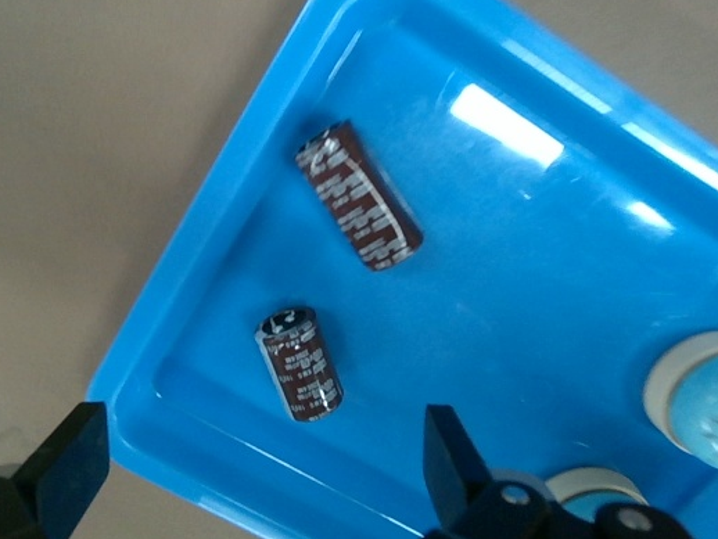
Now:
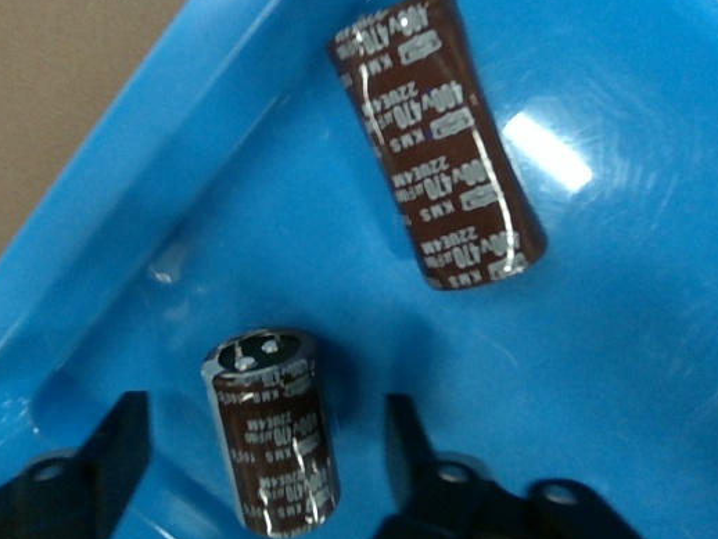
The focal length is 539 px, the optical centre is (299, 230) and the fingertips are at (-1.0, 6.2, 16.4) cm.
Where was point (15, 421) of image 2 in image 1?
[145, 391]
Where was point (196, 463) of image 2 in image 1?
[257, 396]
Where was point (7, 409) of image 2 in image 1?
[139, 384]
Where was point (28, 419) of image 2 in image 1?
[152, 388]
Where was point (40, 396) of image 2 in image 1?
[158, 374]
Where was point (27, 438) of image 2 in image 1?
[153, 400]
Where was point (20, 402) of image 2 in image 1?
[145, 380]
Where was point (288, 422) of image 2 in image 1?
[307, 355]
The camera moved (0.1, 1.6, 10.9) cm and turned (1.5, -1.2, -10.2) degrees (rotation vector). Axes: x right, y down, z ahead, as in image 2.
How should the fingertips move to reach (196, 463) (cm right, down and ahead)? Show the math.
In image 1: (257, 396)
Lens distortion: small
With the camera's turn undone = (257, 396) rotated by (-1.5, 1.2, 10.2) degrees = (238, 402)
Shift in y = 402 - 463 = -61 px
Pixels from centre = 402 - 230 = 172 px
Depth = (focal length * move down - pixels from centre * move ahead) / shift = (539 * 1.6 - 172 * 10.9) / (-61) = (862.4 - 1874.8) / (-61) = -1012.4 / (-61) = 16.6 cm
Right of the camera = (x - centre x) * depth / focal length = (196 - 299) * 16.6 / 539 = -3.2 cm
Down from the camera = (y - centre y) * depth / focal length = (463 - 230) * 16.6 / 539 = 7.2 cm
Offset = (right, down, depth) - fingertips = (-3.2, 7.2, 16.6) - (-1.0, 6.2, 16.4) = (-2.2, 1.0, 0.2) cm
If I closed now, would that point be between the fingertips? maybe
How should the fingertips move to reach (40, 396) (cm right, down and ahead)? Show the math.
In image 1: (158, 374)
Lens distortion: small
With the camera's turn undone = (158, 374) rotated by (-1.5, 1.2, 10.2) degrees = (145, 362)
Shift in x = 145 - 40 = 105 px
Pixels from centre = 145 - 299 = -154 px
Depth = (focal length * move right - pixels from centre * move ahead) / shift = (539 * 0.1 - (-154) * 10.9) / 105 = (53.9 - (-1678.6)) / 105 = 1732.5 / 105 = 16.5 cm
Right of the camera = (x - centre x) * depth / focal length = (40 - 299) * 16.5 / 539 = -7.9 cm
Down from the camera = (y - centre y) * depth / focal length = (396 - 230) * 16.5 / 539 = 5.1 cm
Offset = (right, down, depth) - fingertips = (-7.9, 5.1, 16.5) - (-1.0, 6.2, 16.4) = (-6.9, -1.1, 0.1) cm
If I closed now, would that point be between the fingertips? no
